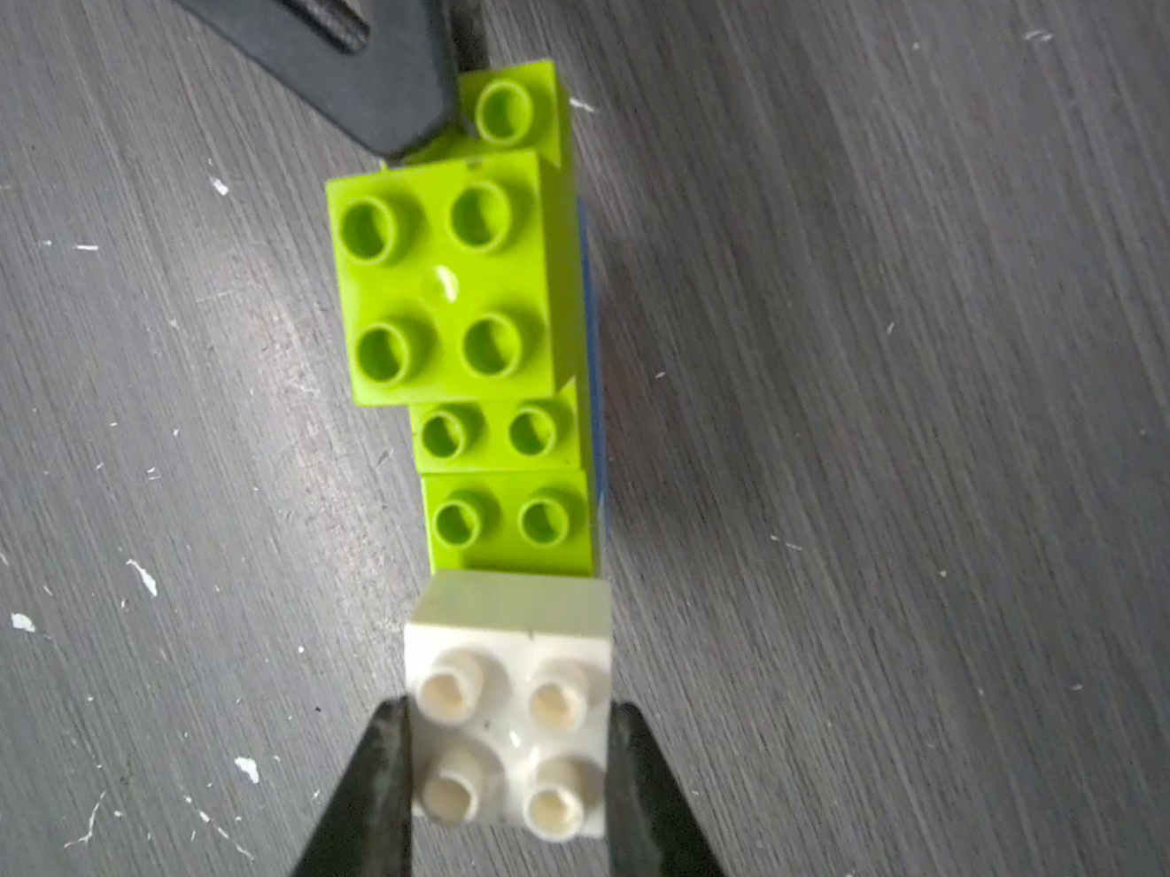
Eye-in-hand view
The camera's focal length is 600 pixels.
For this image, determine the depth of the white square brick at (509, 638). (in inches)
3.4 inches
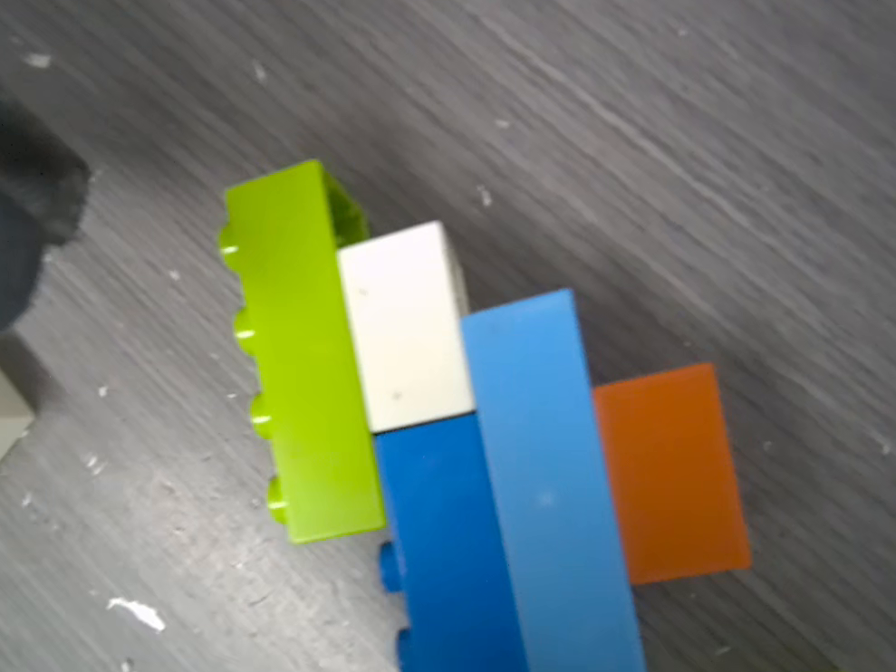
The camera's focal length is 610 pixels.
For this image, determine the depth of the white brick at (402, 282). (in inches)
4.0 inches
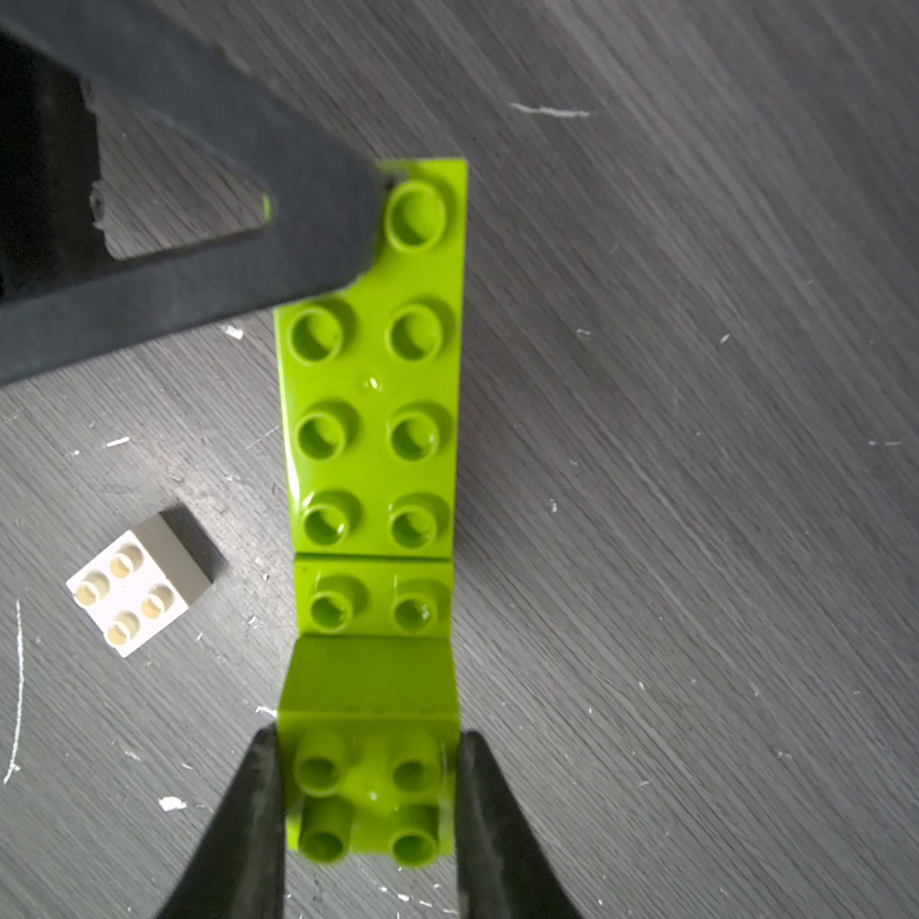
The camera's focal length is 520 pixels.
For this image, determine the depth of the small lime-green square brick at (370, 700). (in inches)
3.5 inches
